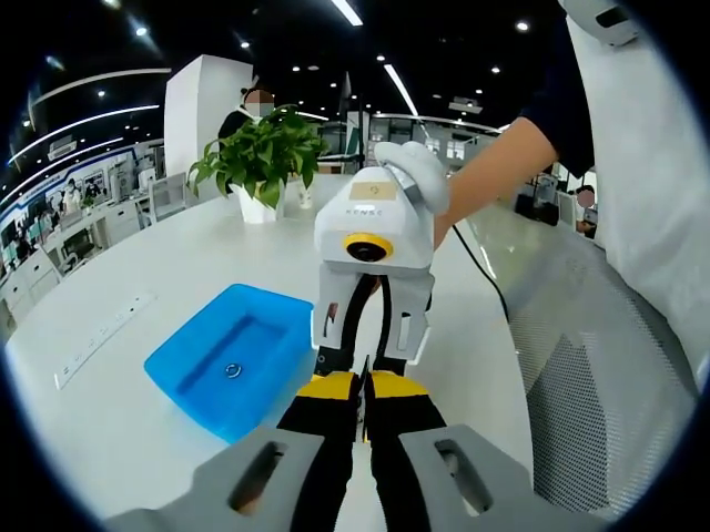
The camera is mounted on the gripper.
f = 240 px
How far from the camera would you say the potted plant at <261, 155> is in millimetres? 456
Say how much deeper the surface at <220, 116> sits than the surface at <279, 124>. In millimetres, please. 1746
Would you say the container at <190, 355> or the surface at <195, 109> is farther from the camera? surface at <195, 109>
Which of the surface at <409, 196> and the surface at <524, 244> is at the greater distance from the camera? surface at <524, 244>
Out of the surface at <382, 228> and the surface at <525, 247>, which is closer in? surface at <382, 228>
